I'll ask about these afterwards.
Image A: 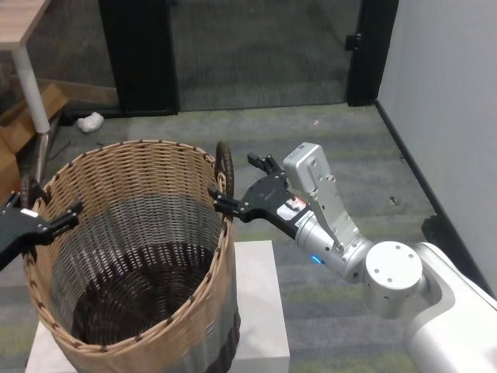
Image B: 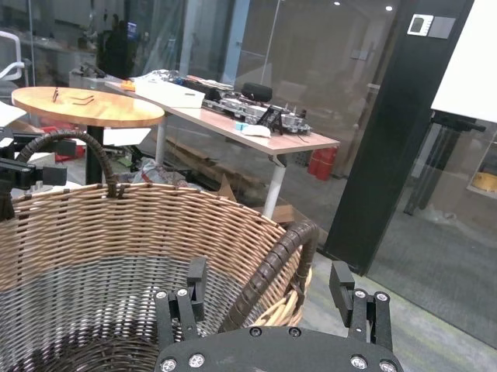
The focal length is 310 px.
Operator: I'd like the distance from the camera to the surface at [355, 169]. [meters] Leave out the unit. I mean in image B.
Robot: 1.70
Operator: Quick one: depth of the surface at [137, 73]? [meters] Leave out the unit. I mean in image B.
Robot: 3.21
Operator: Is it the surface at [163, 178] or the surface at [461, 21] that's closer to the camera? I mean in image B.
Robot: surface at [461, 21]
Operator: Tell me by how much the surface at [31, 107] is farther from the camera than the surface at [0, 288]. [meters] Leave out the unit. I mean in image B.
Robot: 0.76
